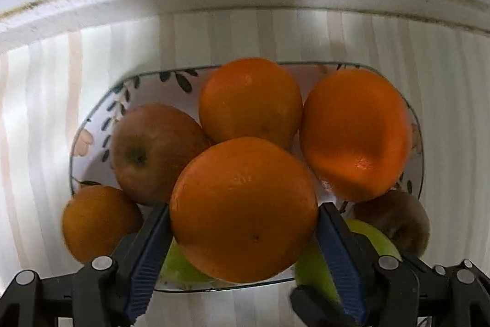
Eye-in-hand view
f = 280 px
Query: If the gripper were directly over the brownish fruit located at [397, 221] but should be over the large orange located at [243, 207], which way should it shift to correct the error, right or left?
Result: left
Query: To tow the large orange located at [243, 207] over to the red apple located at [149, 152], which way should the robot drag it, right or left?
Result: left
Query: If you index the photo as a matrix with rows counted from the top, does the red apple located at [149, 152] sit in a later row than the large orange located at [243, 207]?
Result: no
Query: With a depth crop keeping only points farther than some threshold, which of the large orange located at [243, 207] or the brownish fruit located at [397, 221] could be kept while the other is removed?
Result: the brownish fruit
